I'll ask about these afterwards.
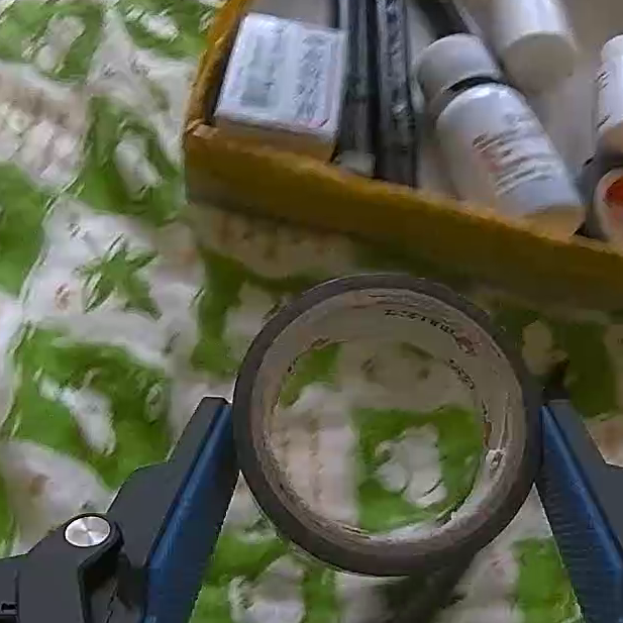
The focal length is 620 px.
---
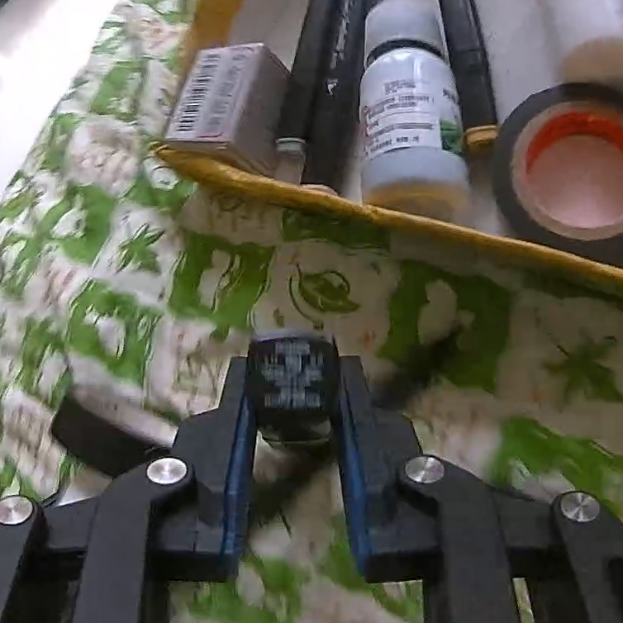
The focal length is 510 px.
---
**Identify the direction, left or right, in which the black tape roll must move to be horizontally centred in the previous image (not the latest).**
Left

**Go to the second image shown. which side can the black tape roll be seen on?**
Right

